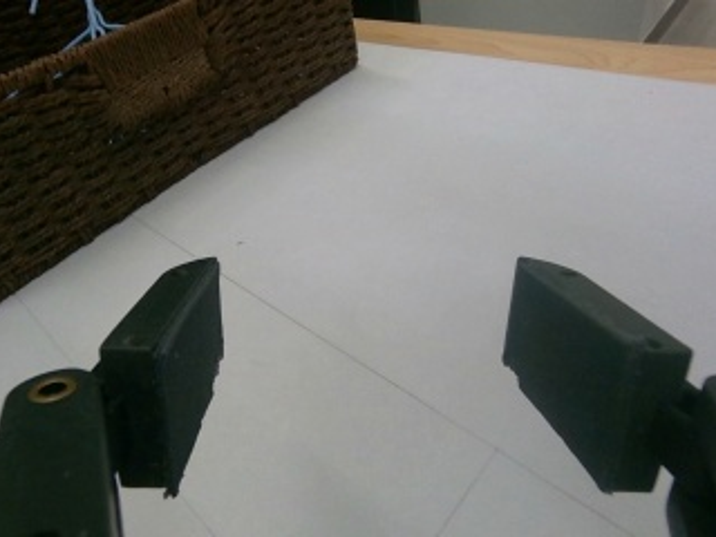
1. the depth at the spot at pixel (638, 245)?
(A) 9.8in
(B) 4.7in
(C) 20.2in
A
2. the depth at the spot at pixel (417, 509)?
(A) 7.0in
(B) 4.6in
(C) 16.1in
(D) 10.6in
A
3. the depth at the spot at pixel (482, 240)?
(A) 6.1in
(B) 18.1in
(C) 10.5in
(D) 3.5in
C
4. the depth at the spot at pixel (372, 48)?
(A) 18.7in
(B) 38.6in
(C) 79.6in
A
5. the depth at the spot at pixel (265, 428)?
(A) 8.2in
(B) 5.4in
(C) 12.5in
A
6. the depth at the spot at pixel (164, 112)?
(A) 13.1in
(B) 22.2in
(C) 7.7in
A
